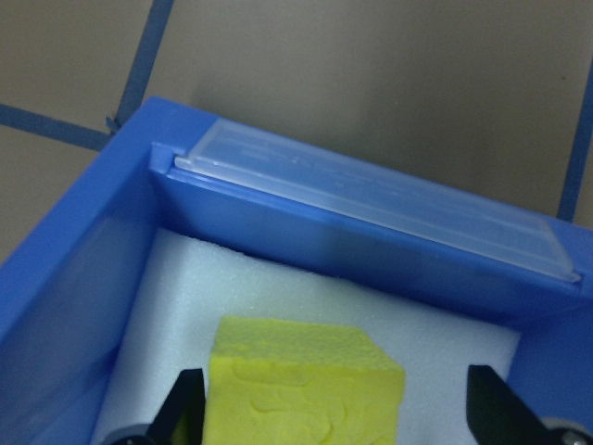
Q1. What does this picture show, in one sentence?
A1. A gripper's dark fingers are positioned around a yellow-green block inside a blue bin with a white bottom.

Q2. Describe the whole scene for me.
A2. A blue bin with a white bottom holds a yellow-green block, with dark gripper fingers on either side of it. A clear plastic strip runs along the bin's far rim. The bin sits on a beige tiled surface with dark blue lines between the tiles.

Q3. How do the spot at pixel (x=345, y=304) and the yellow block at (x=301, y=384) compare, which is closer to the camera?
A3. The yellow block at (x=301, y=384)

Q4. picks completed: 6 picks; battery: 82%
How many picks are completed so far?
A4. 6 picks have been completed.

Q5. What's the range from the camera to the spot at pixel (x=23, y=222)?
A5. Approximately 20.7 cm

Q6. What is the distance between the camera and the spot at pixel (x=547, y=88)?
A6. Approximately 23.8 cm

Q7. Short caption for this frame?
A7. Gripper over block in blue bin

